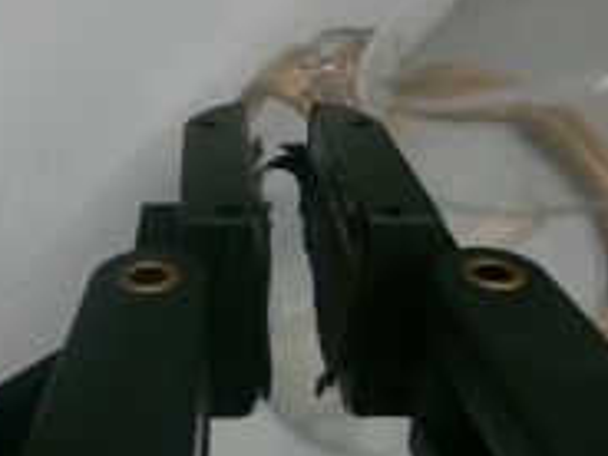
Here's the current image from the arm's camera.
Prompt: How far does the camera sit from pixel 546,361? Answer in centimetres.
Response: 6.5 centimetres.

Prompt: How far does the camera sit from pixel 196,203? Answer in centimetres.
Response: 8.7 centimetres.

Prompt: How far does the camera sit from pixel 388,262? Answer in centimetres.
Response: 8.3 centimetres.

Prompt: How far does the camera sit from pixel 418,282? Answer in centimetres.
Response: 8.0 centimetres.

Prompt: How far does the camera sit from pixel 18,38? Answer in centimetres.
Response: 25.1 centimetres.

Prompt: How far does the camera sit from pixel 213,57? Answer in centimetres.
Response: 28.0 centimetres.

